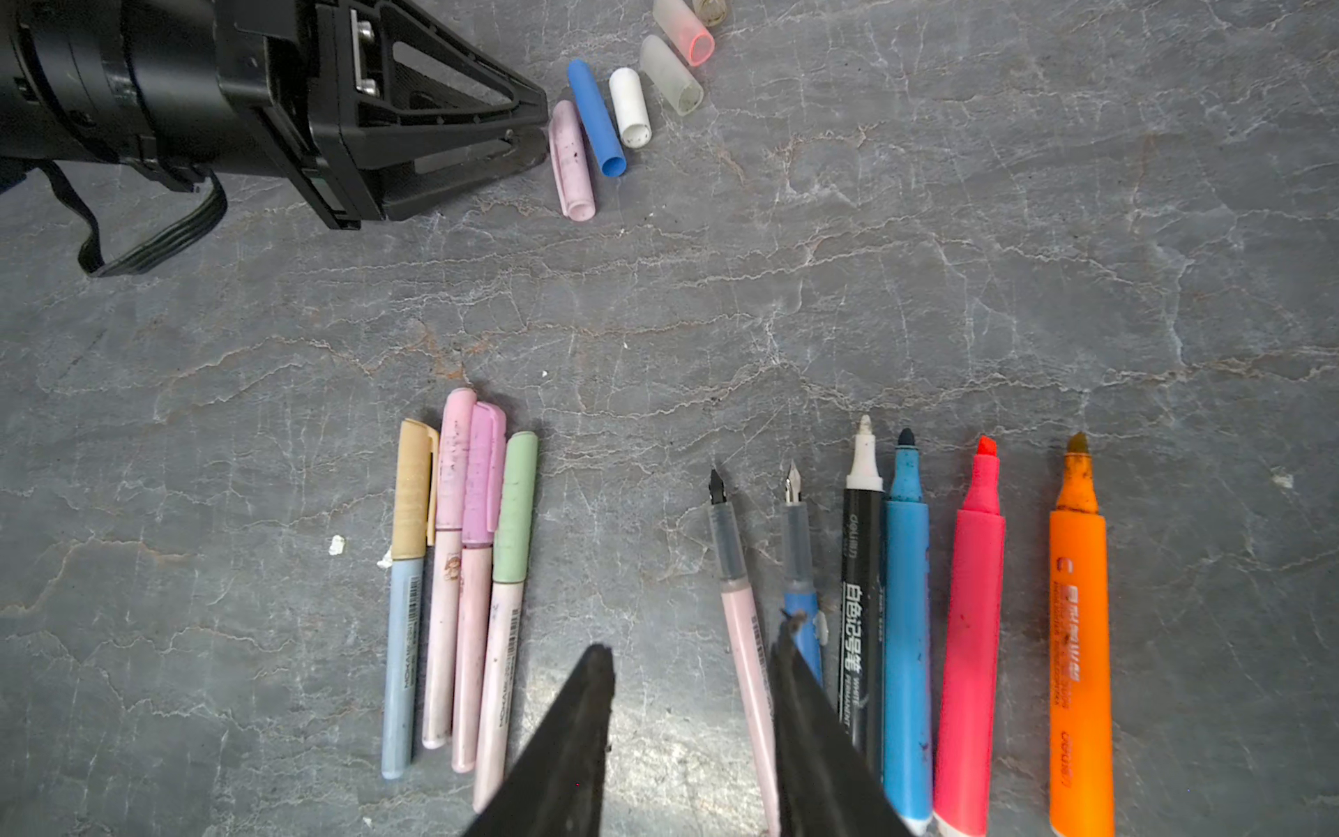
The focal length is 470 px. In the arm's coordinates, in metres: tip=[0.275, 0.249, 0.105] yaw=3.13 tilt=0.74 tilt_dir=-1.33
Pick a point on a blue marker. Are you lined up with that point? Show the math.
Blue marker: at (909, 759)
Where the gripper would land, going straight down: (732, 612)
Offset right in the image ≈ 0.055 m
Offset up in the image ≈ -0.039 m
Image right, in the arm's axes = (cos(yaw), sin(yaw)) = (cos(3.13), sin(3.13)) = (-1.000, 0.012)
Image up, in the arm's axes = (-sin(yaw), cos(yaw)) = (-0.012, -1.000)
Move = offset right × image right + offset up × image up = 0.055 × (-1.000, 0.012) + (-0.039) × (-0.012, -1.000) = (-0.055, 0.040) m
Goal = tip + move = (0.275, 0.249) + (-0.055, 0.040) = (0.220, 0.289) m
Distance to move = √((-0.055)² + 0.040²) = 0.068 m
Lined up (within 0.02 m)? 0.068 ≥ 0.02, so no
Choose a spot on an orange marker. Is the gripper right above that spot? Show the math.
Orange marker: at (1081, 637)
Where the gripper would land, going straight down: (732, 612)
Offset right in the image ≈ 0.110 m
Offset up in the image ≈ -0.004 m
Image right, in the arm's axes = (cos(yaw), sin(yaw)) = (cos(3.13), sin(3.13)) = (-1.000, 0.012)
Image up, in the arm's axes = (-sin(yaw), cos(yaw)) = (-0.012, -1.000)
Move = offset right × image right + offset up × image up = 0.110 × (-1.000, 0.012) + (-0.004) × (-0.012, -1.000) = (-0.110, 0.005) m
Goal = tip + move = (0.275, 0.249) + (-0.110, 0.005) = (0.165, 0.254) m
Distance to move = √((-0.110)² + 0.005²) = 0.110 m
Lined up (within 0.02 m)? 0.110 ≥ 0.02, so no
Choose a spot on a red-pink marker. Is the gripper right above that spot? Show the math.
Red-pink marker: at (978, 542)
Where the gripper would land, going straight down: (732, 612)
Offset right in the image ≈ 0.085 m
Offset up in the image ≈ 0.024 m
Image right, in the arm's axes = (cos(yaw), sin(yaw)) = (cos(3.13), sin(3.13)) = (-1.000, 0.012)
Image up, in the arm's axes = (-sin(yaw), cos(yaw)) = (-0.012, -1.000)
Move = offset right × image right + offset up × image up = 0.085 × (-1.000, 0.012) + 0.024 × (-0.012, -1.000) = (-0.085, -0.023) m
Goal = tip + move = (0.275, 0.249) + (-0.085, -0.023) = (0.190, 0.226) m
Distance to move = √((-0.085)² + (-0.023)²) = 0.088 m
Lined up (within 0.02 m)? 0.088 ≥ 0.02, so no
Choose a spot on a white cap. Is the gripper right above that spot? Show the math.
White cap: at (625, 82)
Where the gripper would land, going straight down: (732, 612)
Offset right in the image ≈ -0.046 m
Offset up in the image ≈ 0.221 m
Image right, in the arm's axes = (cos(yaw), sin(yaw)) = (cos(3.13), sin(3.13)) = (-1.000, 0.012)
Image up, in the arm's axes = (-sin(yaw), cos(yaw)) = (-0.012, -1.000)
Move = offset right × image right + offset up × image up = -0.046 × (-1.000, 0.012) + 0.221 × (-0.012, -1.000) = (0.043, -0.222) m
Goal = tip + move = (0.275, 0.249) + (0.043, -0.222) = (0.318, 0.027) m
Distance to move = √(0.043² + (-0.222)²) = 0.226 m
Lined up (within 0.02 m)? 0.226 ≥ 0.02, so no
